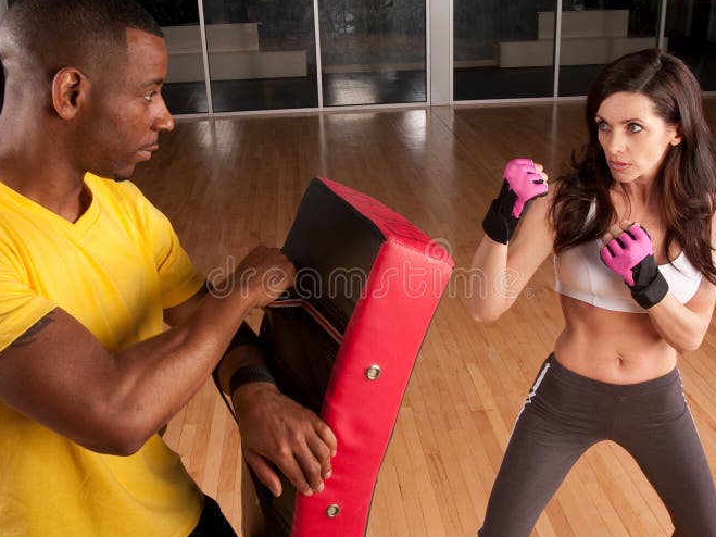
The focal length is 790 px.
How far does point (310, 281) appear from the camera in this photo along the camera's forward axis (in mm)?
1080

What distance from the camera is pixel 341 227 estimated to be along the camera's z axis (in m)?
1.04

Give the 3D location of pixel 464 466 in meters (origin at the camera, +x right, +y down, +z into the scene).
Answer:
(0.37, 0.68, 2.70)

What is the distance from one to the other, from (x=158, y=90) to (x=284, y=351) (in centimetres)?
41

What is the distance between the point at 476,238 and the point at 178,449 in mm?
2504

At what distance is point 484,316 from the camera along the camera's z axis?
183 centimetres

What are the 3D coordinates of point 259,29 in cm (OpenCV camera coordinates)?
(-114, -276, 916)

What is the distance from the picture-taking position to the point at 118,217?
120cm

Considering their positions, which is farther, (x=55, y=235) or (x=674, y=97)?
(x=674, y=97)

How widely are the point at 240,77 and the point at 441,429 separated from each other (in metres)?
7.50

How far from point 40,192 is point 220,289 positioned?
269 mm

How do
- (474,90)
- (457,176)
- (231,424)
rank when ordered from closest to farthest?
(231,424) < (457,176) < (474,90)

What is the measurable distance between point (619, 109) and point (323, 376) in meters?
1.03

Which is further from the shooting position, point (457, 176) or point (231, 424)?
point (457, 176)

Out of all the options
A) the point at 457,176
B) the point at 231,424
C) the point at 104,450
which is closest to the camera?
the point at 104,450

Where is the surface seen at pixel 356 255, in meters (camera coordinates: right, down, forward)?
(0.00, -0.02, 0.96)

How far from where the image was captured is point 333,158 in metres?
6.98

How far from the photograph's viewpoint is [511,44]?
31.9ft

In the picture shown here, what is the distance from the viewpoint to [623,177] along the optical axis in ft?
5.69

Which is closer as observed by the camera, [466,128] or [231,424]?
[231,424]

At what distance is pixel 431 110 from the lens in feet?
30.5

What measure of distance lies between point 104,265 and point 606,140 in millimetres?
1116

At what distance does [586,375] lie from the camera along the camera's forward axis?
1.79 metres
